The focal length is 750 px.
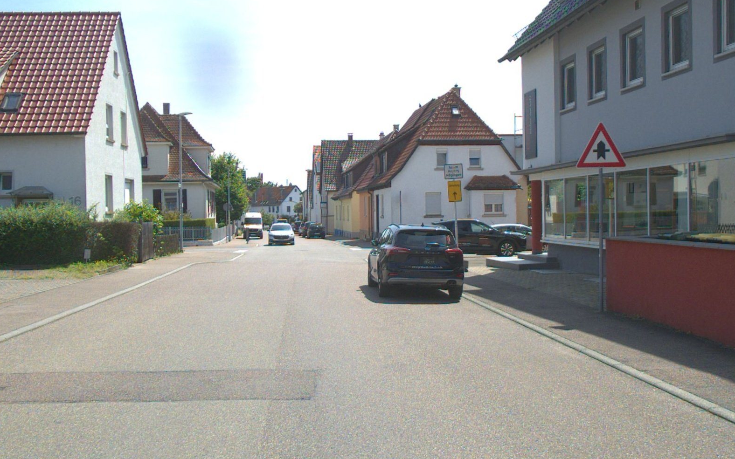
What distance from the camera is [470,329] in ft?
37.2

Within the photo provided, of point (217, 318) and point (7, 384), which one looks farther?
point (217, 318)

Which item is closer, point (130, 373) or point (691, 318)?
point (130, 373)

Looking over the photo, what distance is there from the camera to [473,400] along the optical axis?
662 centimetres

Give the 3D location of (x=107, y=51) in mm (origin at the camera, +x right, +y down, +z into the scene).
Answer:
(-10116, -6603, 29103)

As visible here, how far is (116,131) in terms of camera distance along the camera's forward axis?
30.5 metres

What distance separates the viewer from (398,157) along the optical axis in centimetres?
5116

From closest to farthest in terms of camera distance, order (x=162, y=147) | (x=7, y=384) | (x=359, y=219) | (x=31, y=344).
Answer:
1. (x=7, y=384)
2. (x=31, y=344)
3. (x=162, y=147)
4. (x=359, y=219)

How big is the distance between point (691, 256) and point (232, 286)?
450 inches

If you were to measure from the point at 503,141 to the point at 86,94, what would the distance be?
3164 centimetres

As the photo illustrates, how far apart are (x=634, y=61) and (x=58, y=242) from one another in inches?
698

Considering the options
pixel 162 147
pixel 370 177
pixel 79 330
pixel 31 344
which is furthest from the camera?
pixel 370 177

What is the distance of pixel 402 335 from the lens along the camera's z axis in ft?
34.8

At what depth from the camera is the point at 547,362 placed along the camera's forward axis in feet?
28.3

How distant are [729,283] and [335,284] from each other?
11.4 m

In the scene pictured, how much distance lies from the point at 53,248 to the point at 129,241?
2.38m

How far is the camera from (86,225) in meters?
23.9

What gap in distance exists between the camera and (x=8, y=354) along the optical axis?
30.1ft

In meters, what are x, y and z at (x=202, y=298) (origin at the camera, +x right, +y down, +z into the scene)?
(-3.47, 1.39, 15.72)

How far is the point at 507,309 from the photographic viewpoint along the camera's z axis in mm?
13684

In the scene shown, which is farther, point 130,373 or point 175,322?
point 175,322

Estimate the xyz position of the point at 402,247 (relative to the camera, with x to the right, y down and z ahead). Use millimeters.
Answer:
(720, 358, 15496)

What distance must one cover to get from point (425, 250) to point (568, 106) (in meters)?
8.86
